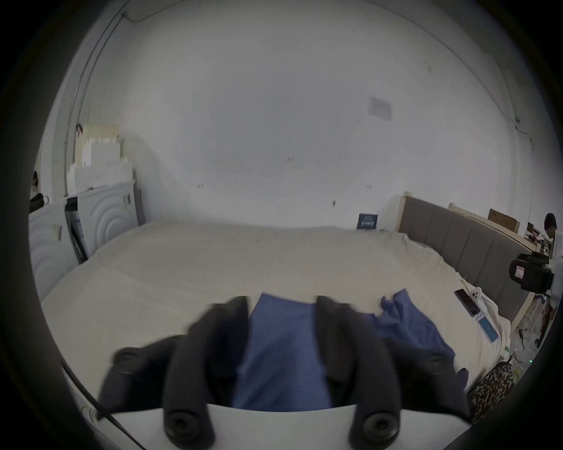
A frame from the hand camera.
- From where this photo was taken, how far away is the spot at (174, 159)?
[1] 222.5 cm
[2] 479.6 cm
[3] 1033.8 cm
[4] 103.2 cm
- [4] 103.2 cm
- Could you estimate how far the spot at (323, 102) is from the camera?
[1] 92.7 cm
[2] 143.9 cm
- [1] 92.7 cm
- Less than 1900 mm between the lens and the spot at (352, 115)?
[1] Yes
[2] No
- [1] Yes
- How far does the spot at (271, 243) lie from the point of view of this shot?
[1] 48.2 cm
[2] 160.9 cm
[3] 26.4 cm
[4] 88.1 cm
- [4] 88.1 cm
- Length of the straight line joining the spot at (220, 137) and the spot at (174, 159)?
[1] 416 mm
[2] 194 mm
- [1] 416 mm
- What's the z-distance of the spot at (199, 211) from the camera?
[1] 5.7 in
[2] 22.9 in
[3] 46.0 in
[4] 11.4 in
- [3] 46.0 in
